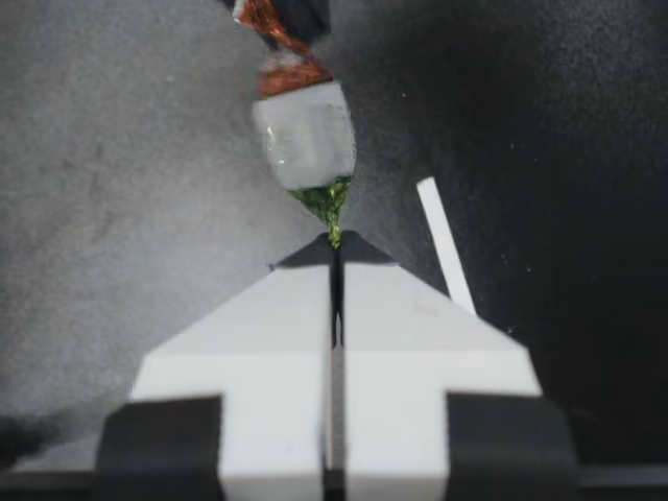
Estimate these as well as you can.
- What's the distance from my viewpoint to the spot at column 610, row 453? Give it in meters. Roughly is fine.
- 0.30 meters
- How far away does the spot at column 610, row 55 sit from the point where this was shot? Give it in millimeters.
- 313 millimeters
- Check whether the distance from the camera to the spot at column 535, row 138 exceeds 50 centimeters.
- no
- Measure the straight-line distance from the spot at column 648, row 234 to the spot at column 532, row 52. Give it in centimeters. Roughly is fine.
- 10 centimeters
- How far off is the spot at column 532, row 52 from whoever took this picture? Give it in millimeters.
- 324 millimeters
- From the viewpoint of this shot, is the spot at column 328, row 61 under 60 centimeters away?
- yes
